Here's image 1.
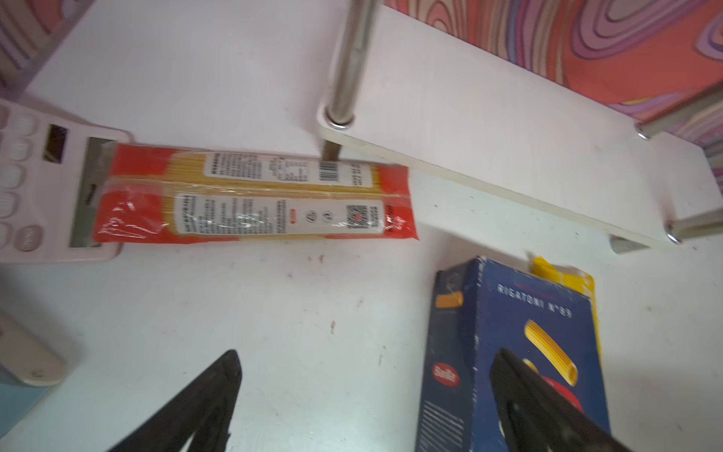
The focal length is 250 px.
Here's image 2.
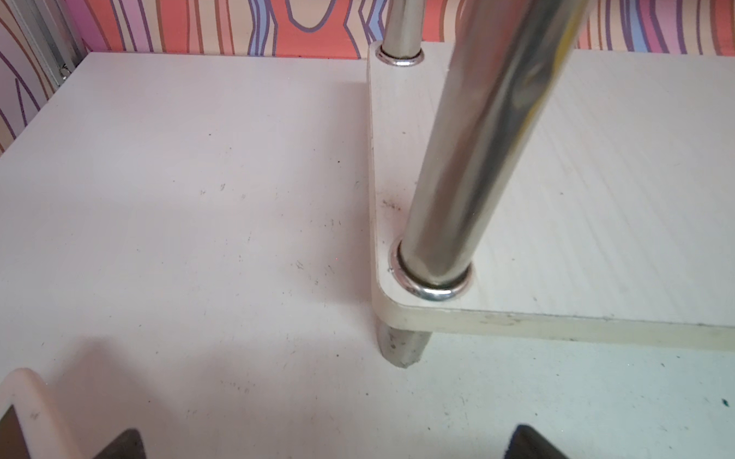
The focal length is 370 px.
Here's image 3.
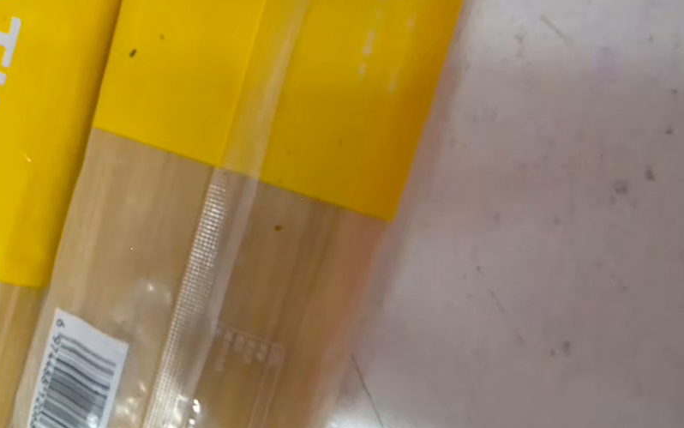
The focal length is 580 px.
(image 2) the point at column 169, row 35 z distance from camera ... 38 cm.
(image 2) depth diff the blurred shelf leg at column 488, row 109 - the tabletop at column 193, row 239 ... -13 cm.
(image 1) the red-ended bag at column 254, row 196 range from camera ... 24 cm.
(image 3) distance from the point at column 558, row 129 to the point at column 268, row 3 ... 7 cm.
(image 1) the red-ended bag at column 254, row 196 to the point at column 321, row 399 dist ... 18 cm.
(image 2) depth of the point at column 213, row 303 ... 19 cm.
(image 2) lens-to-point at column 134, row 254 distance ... 20 cm.
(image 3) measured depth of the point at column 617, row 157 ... 15 cm.
